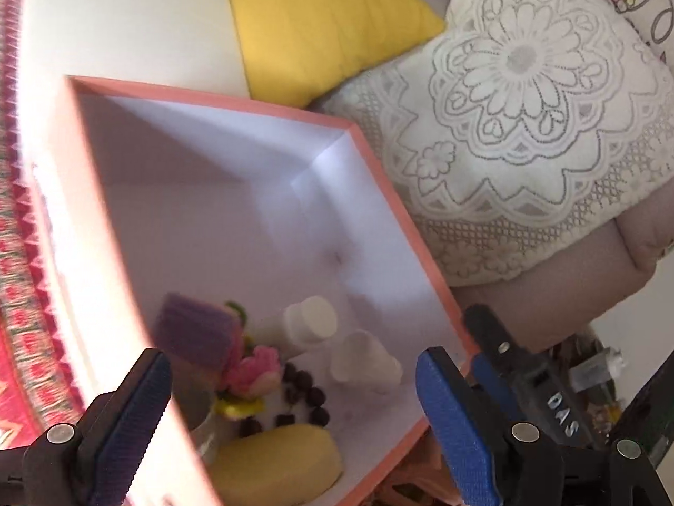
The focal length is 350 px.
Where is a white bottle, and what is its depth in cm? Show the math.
Location: (307, 323)
Endpoints: (285, 308), (305, 350)
Size in pixels = sqrt((305 - 285)^2 + (350 - 308)^2) = 47 px
Real size ≈ 3.7 cm
Distance from the camera = focal length * real size / size in pixels = 350 * 3.7 / 47 = 27.6 cm
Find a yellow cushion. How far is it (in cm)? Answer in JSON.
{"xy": [319, 13], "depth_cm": 48.7}
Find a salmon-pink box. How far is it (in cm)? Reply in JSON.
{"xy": [211, 197], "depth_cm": 37.6}
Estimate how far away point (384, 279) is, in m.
0.409
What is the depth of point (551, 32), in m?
0.357
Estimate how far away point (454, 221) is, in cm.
51.8
